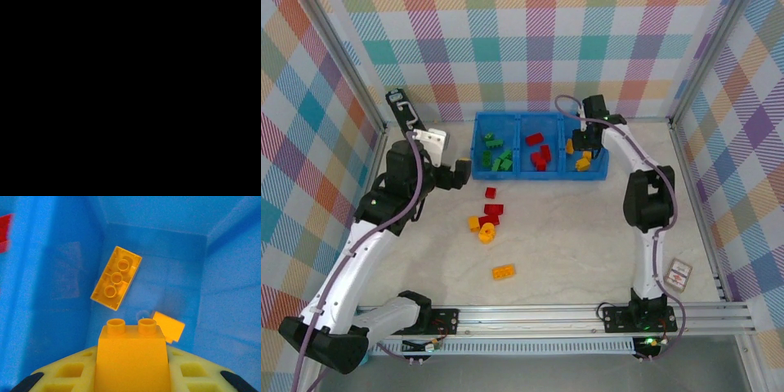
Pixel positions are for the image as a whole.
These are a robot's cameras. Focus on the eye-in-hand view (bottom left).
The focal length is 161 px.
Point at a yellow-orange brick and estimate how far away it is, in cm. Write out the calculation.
Location: (131, 353)
Endpoints: (96, 355), (167, 355)
Size in pixels = 167 − 96 = 71 px
Actual size ≈ 3.0 cm
Distance = focal length × actual size / size in pixels = 161 × 3.0 / 71 = 6.8 cm
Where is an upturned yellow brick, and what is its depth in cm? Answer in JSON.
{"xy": [116, 276], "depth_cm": 17.8}
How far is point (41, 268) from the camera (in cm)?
8.9
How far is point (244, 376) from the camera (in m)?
0.10
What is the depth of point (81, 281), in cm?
14.8
